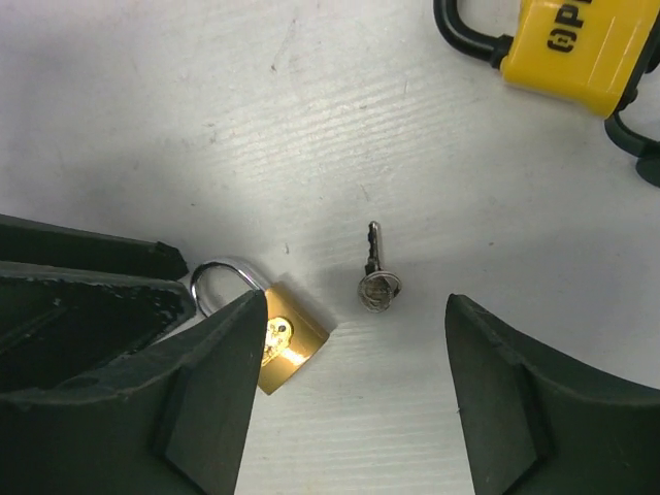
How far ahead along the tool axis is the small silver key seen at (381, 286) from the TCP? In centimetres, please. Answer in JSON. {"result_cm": 1.8}
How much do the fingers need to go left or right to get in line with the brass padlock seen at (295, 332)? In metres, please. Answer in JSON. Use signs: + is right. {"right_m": -0.024}
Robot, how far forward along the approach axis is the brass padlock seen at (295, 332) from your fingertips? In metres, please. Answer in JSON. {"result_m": 0.005}
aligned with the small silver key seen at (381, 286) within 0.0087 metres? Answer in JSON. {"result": false}
